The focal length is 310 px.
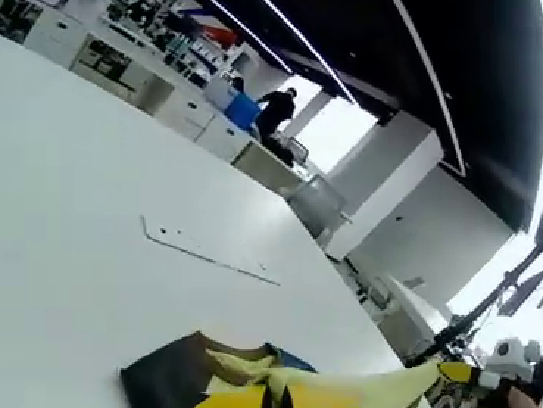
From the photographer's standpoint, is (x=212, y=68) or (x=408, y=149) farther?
(x=212, y=68)

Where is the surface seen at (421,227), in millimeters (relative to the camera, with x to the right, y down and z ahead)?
(2519, 324, 4783)

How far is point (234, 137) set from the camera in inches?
99.85

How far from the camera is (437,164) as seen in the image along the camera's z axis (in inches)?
198.49

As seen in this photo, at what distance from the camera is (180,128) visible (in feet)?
7.41

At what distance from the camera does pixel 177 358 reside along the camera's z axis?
0.820ft

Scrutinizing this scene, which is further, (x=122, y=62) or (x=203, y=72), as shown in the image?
(x=203, y=72)

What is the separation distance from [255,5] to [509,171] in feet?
16.86

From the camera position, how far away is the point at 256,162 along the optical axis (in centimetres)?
297.2

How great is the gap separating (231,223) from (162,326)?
1.274 feet

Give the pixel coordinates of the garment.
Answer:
(356, 396)

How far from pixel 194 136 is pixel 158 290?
2.18 m

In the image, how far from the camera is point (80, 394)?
0.521ft

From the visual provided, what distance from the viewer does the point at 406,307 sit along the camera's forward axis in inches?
81.46

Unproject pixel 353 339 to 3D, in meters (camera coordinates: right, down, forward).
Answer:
(0.186, 0.297, 0.627)

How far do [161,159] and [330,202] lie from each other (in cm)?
251.2

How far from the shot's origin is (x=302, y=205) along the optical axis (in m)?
3.04

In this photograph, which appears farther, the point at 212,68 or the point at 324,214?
the point at 212,68
